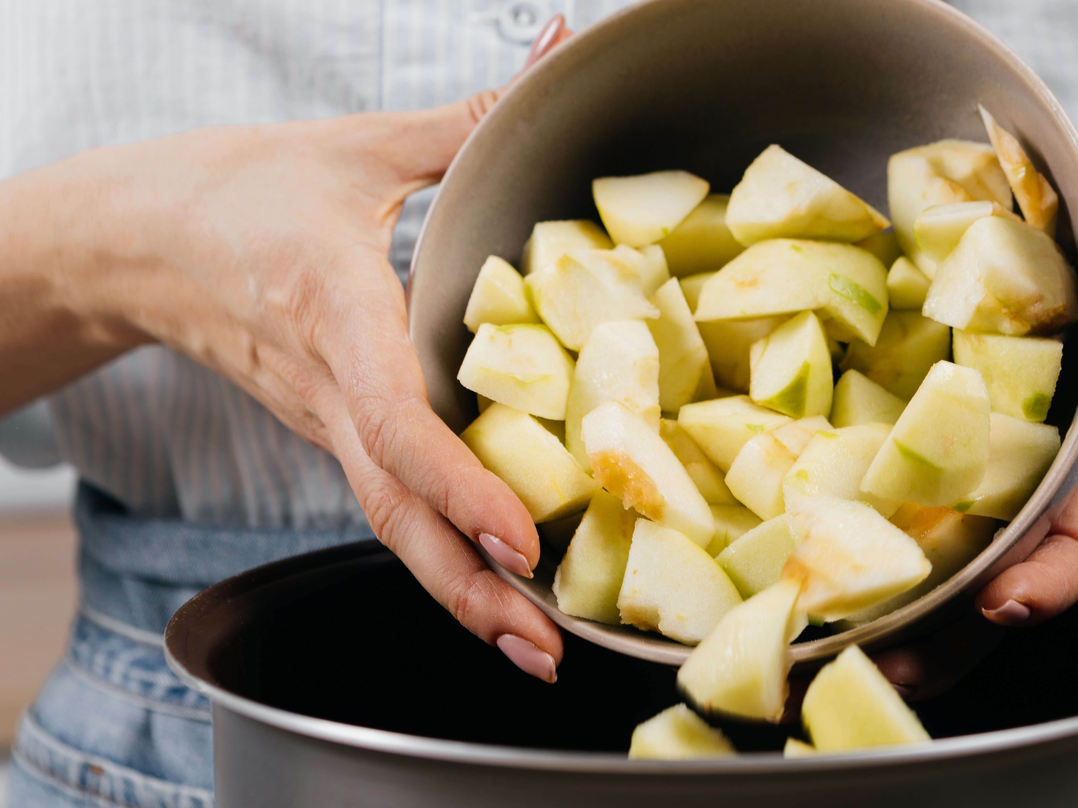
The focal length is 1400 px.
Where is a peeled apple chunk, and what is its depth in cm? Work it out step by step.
Pixel: (801, 285)
Endpoints: (705, 283), (886, 289)
Apparent size = √((886 - 705)² + (289 - 283)²) = 181 px
Real size ≈ 4.5 cm
Depth = focal length × real size / apparent size = 1400 × 4.5 / 181 = 34.8 cm
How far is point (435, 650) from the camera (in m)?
0.359
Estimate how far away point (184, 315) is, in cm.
38.3
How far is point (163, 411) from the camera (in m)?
0.449
